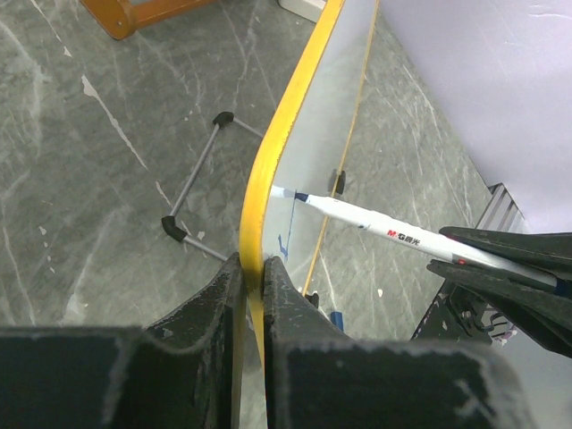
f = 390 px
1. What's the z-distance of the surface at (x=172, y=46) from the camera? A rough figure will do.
0.40 meters
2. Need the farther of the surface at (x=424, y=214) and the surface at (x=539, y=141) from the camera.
the surface at (x=539, y=141)
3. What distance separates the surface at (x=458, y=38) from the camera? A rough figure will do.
0.73 meters
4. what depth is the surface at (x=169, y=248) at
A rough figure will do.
0.33 meters
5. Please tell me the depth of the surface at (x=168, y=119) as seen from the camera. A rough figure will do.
0.37 meters
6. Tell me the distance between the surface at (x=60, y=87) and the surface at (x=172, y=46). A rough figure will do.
0.13 meters
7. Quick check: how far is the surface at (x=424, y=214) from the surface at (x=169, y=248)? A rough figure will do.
0.41 meters
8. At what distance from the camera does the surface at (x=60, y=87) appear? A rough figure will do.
0.32 meters
